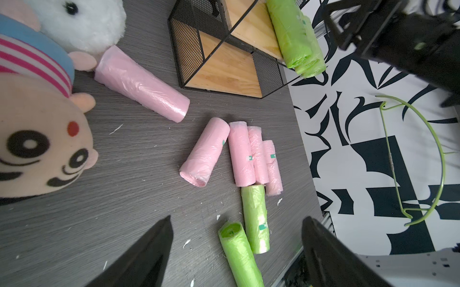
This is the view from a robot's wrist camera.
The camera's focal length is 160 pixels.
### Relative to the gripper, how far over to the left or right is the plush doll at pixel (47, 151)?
Left: 161 millimeters.

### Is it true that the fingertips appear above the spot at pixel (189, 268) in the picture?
Yes.

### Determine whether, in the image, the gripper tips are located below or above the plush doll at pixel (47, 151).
Below.

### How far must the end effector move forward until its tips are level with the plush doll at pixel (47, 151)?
56 millimeters.

